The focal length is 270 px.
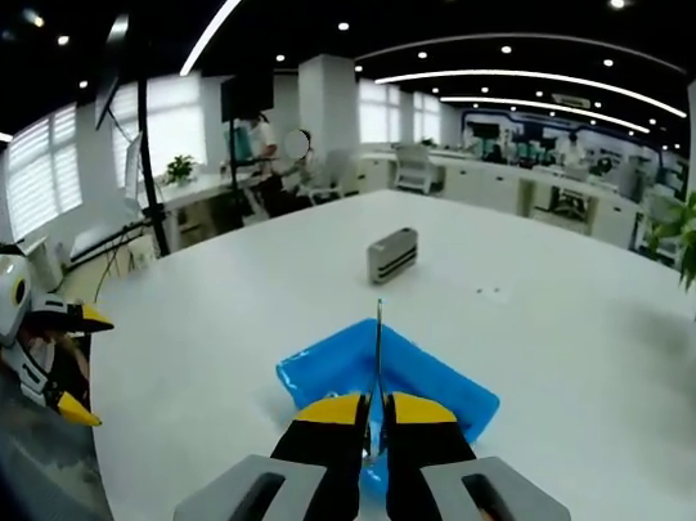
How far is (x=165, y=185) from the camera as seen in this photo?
2.66m

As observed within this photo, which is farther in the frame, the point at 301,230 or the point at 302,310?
the point at 301,230

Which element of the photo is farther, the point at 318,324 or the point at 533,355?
the point at 318,324

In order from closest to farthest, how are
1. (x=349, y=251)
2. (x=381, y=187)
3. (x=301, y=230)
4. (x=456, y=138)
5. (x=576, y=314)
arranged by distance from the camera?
(x=576, y=314)
(x=349, y=251)
(x=301, y=230)
(x=381, y=187)
(x=456, y=138)

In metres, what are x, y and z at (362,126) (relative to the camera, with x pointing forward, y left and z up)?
(5.054, -0.240, 2.716)

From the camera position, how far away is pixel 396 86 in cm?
517.1

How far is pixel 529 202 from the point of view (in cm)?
246.2

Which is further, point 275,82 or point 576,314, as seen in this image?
point 275,82

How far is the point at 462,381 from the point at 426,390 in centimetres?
4.9

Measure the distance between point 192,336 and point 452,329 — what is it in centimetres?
37.4

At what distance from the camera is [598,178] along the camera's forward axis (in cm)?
273.6

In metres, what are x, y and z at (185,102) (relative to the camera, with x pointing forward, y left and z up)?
(3.174, 2.604, 2.449)

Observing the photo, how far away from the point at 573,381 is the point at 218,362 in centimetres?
44.0

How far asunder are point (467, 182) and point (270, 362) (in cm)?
260.8

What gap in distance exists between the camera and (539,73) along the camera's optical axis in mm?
2722

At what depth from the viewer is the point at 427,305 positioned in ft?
1.29

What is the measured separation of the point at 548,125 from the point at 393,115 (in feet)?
11.18

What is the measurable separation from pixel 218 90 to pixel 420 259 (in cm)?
462.6

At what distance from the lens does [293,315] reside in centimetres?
39.2

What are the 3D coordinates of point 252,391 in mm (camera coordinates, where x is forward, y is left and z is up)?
(264, 108, -144)

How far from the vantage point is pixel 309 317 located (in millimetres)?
387

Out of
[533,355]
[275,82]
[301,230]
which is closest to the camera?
[533,355]

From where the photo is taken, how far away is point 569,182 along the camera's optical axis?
1.95m
